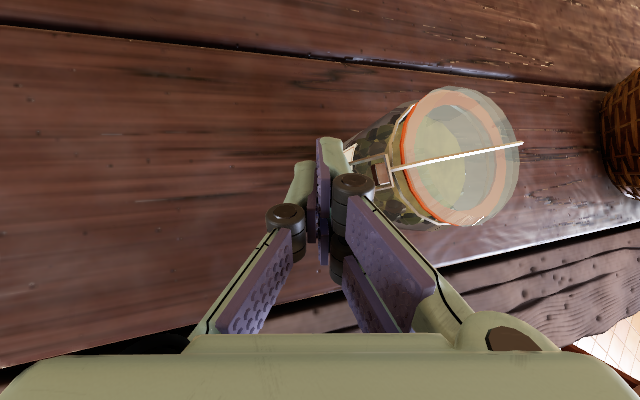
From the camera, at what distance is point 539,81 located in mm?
427

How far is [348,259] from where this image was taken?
9.3 centimetres

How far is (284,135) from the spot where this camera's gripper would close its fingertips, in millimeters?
150

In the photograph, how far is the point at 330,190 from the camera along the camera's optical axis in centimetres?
10.4

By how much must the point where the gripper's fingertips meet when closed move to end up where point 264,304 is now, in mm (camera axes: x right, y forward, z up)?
(-15, -55, -37)

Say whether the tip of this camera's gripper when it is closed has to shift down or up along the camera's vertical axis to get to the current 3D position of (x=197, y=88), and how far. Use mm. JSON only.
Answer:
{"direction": "up", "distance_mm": 99}

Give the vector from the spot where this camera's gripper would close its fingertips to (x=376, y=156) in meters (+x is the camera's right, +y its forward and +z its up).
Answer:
(0.033, 0.012, 0.019)

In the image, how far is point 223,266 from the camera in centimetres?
23.3

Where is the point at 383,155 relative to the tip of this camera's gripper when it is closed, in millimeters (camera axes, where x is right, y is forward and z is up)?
(36, 11, 19)

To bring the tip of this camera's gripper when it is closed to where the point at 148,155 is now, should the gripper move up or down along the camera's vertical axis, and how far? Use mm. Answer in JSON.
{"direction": "up", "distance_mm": 33}

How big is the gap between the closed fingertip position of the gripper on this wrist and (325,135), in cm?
16.2

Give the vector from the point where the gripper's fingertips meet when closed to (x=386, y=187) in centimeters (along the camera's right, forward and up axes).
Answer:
(3.8, 1.1, 0.1)

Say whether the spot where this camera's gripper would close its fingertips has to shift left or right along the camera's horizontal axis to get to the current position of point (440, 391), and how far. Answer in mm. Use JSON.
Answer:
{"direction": "right", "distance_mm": 16}

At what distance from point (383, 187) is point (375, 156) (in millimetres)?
18

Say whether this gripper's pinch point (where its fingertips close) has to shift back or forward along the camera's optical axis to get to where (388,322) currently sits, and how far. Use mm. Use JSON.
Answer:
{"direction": "back", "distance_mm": 58}

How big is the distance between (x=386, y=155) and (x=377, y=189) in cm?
1.9

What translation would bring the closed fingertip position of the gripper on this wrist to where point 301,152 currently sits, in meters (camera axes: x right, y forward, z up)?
(-0.018, 0.137, 0.044)

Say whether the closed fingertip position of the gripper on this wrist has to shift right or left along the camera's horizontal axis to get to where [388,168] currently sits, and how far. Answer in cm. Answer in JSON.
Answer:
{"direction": "right", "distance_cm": 3.9}

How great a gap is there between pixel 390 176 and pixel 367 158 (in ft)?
0.054

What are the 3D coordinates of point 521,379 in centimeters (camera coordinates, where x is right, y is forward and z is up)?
(2.6, 3.3, -2.3)
